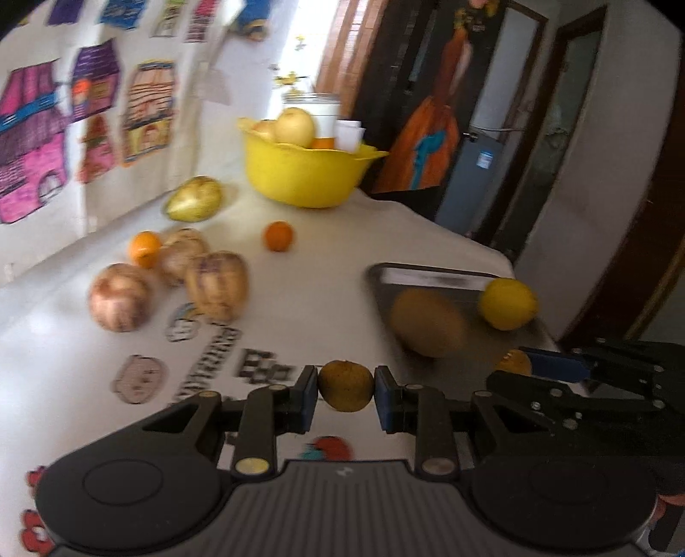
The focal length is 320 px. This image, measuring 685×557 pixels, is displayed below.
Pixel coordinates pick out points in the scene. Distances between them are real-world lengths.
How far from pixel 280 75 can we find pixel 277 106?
0.203 ft

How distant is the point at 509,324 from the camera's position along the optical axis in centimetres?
29.2

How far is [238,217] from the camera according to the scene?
1.209 ft

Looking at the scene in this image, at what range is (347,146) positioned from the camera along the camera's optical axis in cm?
44.5

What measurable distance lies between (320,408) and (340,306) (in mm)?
111

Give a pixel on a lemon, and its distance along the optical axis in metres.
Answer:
(507, 303), 0.284 metres

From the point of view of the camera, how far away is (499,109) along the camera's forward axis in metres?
1.83

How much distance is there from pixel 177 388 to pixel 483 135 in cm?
193.7

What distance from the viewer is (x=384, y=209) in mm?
525

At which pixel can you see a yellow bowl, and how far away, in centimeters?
(308, 180), 38.2 centimeters

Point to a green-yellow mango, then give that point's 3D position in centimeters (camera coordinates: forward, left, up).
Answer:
(195,199), at (30.7, 16.4, 10.7)

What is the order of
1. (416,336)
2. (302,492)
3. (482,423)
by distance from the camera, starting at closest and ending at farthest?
(302,492) < (482,423) < (416,336)

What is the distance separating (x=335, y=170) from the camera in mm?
378

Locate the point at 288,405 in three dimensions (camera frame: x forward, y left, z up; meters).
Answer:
(0.108, 0.021, -0.038)

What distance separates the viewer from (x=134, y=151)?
0.753 ft

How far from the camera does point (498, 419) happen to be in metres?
0.08

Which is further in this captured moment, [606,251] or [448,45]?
[606,251]

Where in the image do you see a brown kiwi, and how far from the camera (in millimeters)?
[428,321], 239 millimeters

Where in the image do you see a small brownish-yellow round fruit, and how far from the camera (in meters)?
(346, 379), 0.143 meters

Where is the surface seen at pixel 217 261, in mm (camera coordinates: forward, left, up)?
(202, 87, 24)

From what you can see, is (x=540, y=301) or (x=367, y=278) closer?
(x=367, y=278)

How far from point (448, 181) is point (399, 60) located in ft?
2.84
